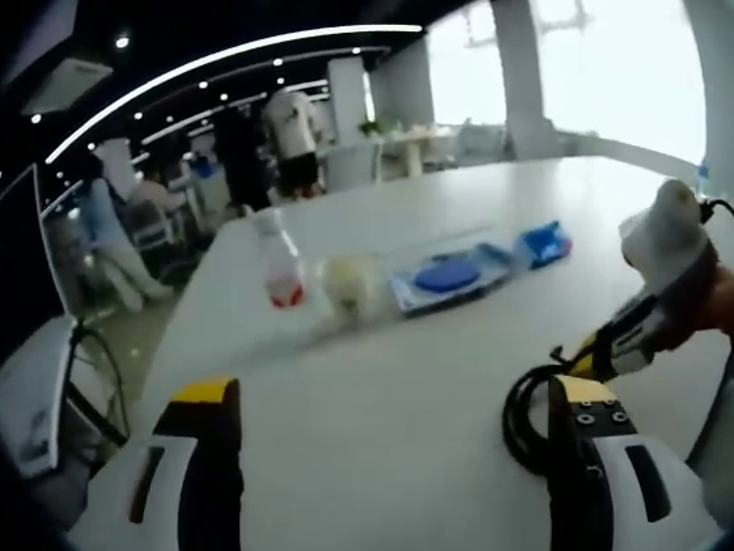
> What's the depth to the point at (162, 170)?
234 cm
> Is the point at (401, 97) in excess of 400 cm from the lens? Return a boolean.
true
> Which is at a greater distance from the camera, the point at (510, 283) or the point at (462, 117)?
the point at (462, 117)
> Roughly how much farther back than the point at (314, 306) is the point at (594, 149)?
121 cm
> Distance from the point at (518, 60) to the point at (594, 149)?
132 cm
> Estimate the distance from the camera to the point at (518, 60).
197 cm
